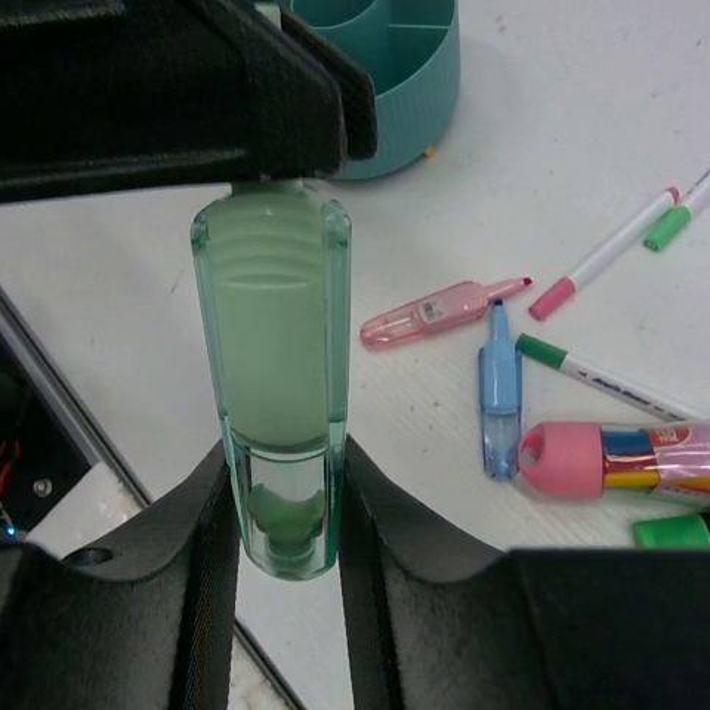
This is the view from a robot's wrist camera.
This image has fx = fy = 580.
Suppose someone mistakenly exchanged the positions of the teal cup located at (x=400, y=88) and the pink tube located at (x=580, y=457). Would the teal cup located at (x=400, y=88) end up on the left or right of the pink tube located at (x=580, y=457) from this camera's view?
right

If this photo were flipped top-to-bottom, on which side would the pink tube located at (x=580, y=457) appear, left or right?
right

